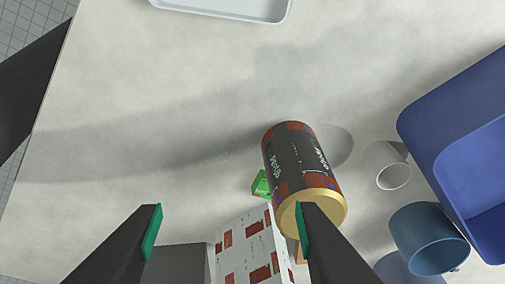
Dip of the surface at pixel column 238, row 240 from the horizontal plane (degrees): 90
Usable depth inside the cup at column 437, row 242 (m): 0.06
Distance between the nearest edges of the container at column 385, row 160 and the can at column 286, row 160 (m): 0.07
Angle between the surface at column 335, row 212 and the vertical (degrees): 90
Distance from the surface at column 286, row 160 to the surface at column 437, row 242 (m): 0.33
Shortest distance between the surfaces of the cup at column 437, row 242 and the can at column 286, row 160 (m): 0.18
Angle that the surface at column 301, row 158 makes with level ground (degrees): 90
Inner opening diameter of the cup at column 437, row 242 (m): 0.08
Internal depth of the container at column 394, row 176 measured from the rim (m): 0.04
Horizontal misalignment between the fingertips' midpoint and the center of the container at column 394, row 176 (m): 0.23
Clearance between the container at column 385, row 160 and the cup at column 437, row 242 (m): 0.09
